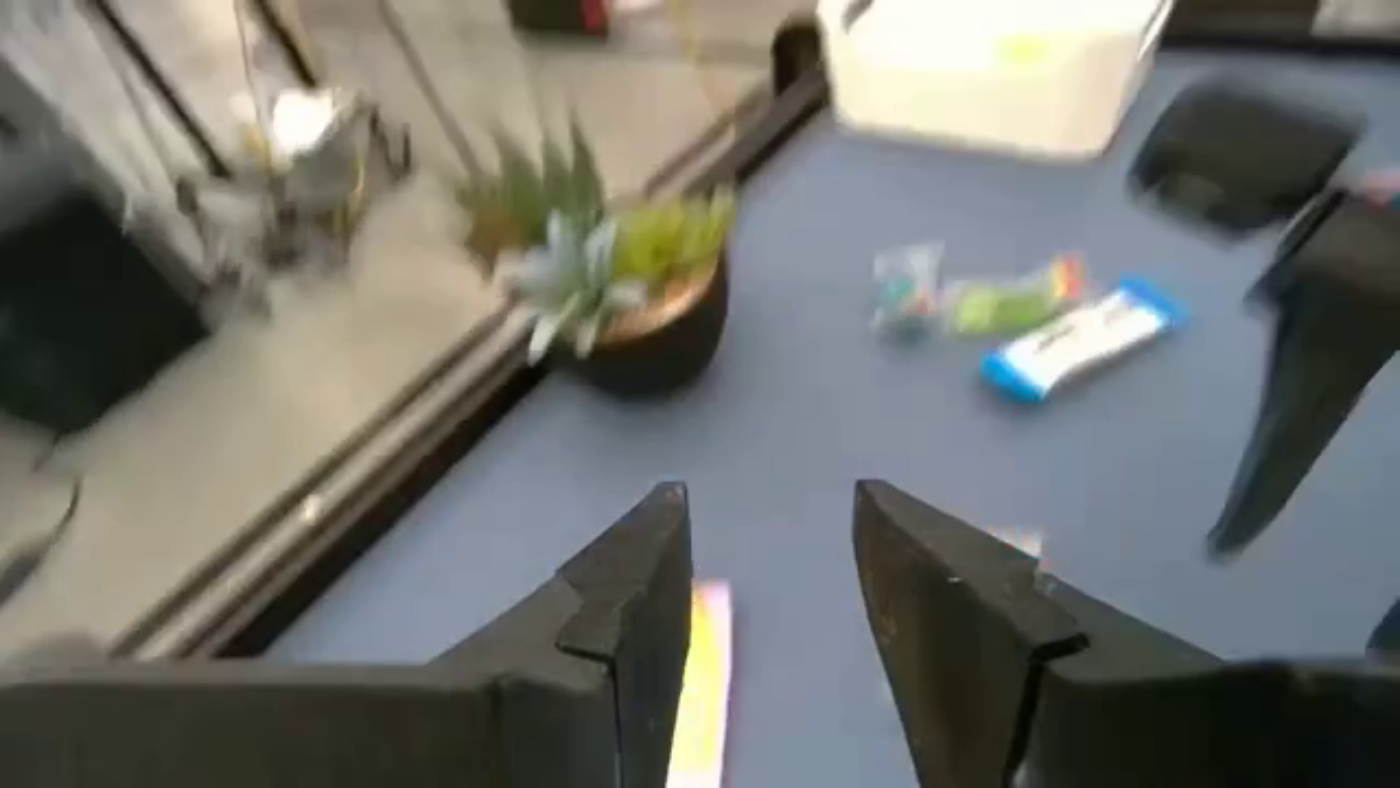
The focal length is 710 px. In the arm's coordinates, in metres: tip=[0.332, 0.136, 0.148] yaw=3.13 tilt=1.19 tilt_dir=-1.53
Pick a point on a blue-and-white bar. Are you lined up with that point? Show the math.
Blue-and-white bar: at (1070, 346)
Where the gripper would land if it went straight down: below the picture
Error right in the picture: about 0.132 m
Error up in the picture: about 0.175 m
Picture right, in the arm's axes = (cos(yaw), sin(yaw)) = (cos(3.13), sin(3.13)) = (-1.000, 0.012)
Picture up, in the arm's axes = (-sin(yaw), cos(yaw)) = (-0.012, -1.000)
Move = error right * picture right + error up * picture up = 0.132 * (-1.000, 0.012) + 0.175 * (-0.012, -1.000) = (-0.134, -0.173) m
New position = tip + move = (0.332, 0.136) + (-0.134, -0.173) = (0.198, -0.037) m
Length of the move = sqrt((-0.134)^2 + (-0.173)^2) = 0.219 m
Lined up (within 0.02 m)? 0.219 >= 0.02, so no
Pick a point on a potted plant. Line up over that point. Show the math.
Potted plant: at (602, 285)
Where the gripper would land if it went straight down: below the picture
Error right in the picture: about -0.060 m
Error up in the picture: about 0.170 m
Picture right, in the arm's axes = (cos(yaw), sin(yaw)) = (cos(3.13), sin(3.13)) = (-1.000, 0.012)
Picture up, in the arm's axes = (-sin(yaw), cos(yaw)) = (-0.012, -1.000)
Move = error right * picture right + error up * picture up = -0.060 * (-1.000, 0.012) + 0.170 * (-0.012, -1.000) = (0.058, -0.171) m
New position = tip + move = (0.332, 0.136) + (0.058, -0.171) = (0.390, -0.035) m
Length of the move = sqrt(0.058^2 + (-0.171)^2) = 0.181 m
Lined up to begin with (within 0.02 m)? 0.181 >= 0.02, so no
